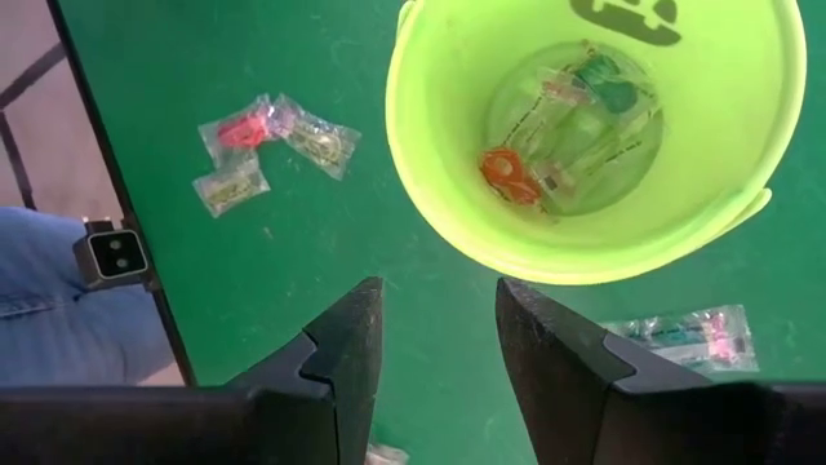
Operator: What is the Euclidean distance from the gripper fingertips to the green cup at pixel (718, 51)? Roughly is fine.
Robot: The green cup at pixel (718, 51) is 16 cm away.
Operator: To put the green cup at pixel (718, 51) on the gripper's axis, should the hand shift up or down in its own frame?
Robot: In the gripper's own frame, pointing straight at the green cup at pixel (718, 51) requires the gripper to move up.
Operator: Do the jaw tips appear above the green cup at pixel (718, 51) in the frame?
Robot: No.
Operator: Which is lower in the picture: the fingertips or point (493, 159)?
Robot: In the picture, the fingertips appear lower than point (493, 159).
